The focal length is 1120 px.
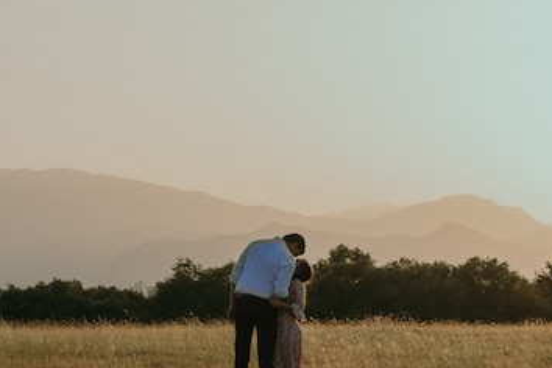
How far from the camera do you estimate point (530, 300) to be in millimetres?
55054

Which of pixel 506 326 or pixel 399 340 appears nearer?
pixel 399 340

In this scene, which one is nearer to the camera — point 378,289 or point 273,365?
point 273,365

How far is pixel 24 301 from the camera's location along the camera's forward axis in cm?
5593

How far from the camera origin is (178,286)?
2244 inches

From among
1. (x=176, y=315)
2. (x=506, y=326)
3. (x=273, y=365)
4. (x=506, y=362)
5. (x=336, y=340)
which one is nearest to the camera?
(x=273, y=365)

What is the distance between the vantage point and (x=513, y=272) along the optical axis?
57.9 metres

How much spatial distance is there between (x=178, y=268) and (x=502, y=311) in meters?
16.8

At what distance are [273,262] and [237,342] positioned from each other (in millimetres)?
1176

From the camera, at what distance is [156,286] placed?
190 ft

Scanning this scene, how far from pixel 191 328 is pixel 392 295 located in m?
25.6

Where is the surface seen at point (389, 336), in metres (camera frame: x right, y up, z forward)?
(2.92, -3.93, 28.81)

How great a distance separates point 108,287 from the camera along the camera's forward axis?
58321 millimetres

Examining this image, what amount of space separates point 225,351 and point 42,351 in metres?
3.76

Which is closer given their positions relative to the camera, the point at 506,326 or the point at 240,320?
the point at 240,320

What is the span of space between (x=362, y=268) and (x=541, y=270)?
9574 mm

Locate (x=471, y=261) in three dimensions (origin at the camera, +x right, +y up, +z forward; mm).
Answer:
(10174, -4016, 57930)

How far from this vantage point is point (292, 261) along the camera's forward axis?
15.0 m

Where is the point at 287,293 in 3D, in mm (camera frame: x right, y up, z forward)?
(158, -1485, 15075)

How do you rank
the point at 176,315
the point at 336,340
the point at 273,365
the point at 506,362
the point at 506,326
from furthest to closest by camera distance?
1. the point at 176,315
2. the point at 506,326
3. the point at 336,340
4. the point at 506,362
5. the point at 273,365

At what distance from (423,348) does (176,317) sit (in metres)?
31.7

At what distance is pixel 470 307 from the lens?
2181 inches

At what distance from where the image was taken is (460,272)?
190 feet
